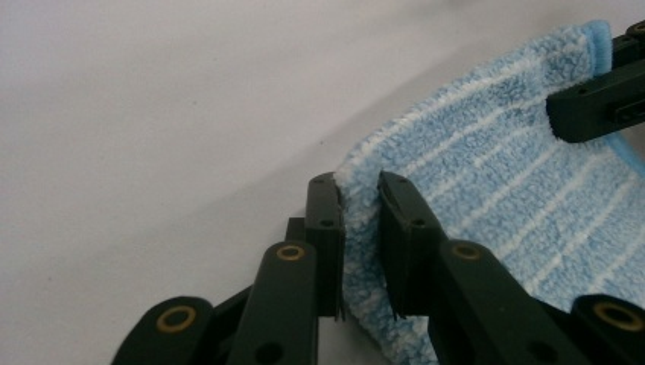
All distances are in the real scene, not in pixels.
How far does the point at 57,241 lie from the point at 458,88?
0.425ft

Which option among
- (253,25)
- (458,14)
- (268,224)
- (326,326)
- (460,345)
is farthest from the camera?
(458,14)

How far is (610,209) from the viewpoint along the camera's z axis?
0.370ft

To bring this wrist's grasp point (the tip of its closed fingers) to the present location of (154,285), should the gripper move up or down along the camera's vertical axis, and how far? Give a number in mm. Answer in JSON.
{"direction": "down", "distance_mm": 22}

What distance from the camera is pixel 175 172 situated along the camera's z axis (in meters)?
0.11

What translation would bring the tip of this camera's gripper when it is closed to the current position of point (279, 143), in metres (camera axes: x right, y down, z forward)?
(-0.026, -0.022, 0.010)

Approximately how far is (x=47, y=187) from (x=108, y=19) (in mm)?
71

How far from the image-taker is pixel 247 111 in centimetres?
12.6

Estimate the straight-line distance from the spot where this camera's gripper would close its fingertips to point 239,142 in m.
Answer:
0.05

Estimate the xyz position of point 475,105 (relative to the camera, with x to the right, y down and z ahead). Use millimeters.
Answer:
(51, -26, 110)

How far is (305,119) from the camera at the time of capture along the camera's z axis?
0.13m

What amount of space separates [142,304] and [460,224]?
3.69 inches

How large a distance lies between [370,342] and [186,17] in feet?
0.46

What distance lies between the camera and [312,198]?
0.09 m

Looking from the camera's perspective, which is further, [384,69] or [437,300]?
[384,69]

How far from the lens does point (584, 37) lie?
4.72 inches

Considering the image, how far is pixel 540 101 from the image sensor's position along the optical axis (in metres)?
0.12

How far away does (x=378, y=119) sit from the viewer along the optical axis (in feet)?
0.46

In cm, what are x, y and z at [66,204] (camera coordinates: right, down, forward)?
(-7.7, 0.7, 9.8)

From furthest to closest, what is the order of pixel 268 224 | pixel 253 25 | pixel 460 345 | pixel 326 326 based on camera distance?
pixel 253 25 → pixel 268 224 → pixel 326 326 → pixel 460 345

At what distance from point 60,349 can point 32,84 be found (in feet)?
0.28

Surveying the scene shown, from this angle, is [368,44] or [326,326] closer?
[326,326]

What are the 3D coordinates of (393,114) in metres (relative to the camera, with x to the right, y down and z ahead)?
(0.031, -0.030, 0.144)

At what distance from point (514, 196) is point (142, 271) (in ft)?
0.38

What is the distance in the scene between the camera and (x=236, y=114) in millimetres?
124

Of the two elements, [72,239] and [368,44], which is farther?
[368,44]

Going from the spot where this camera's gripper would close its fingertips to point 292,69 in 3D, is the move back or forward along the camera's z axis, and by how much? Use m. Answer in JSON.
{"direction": "forward", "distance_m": 0.026}
